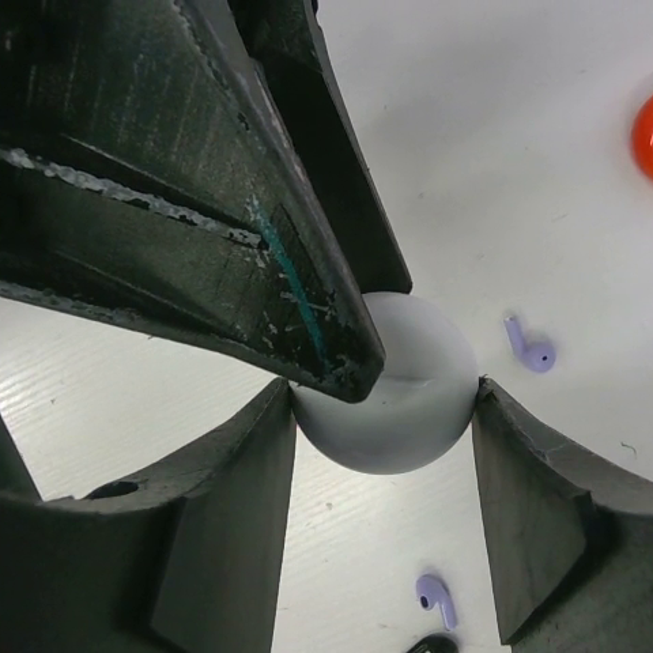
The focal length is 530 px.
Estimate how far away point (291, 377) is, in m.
0.104
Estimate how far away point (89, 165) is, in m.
0.088
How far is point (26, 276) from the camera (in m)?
0.091
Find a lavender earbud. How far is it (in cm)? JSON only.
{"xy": [536, 354], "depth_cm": 26.1}
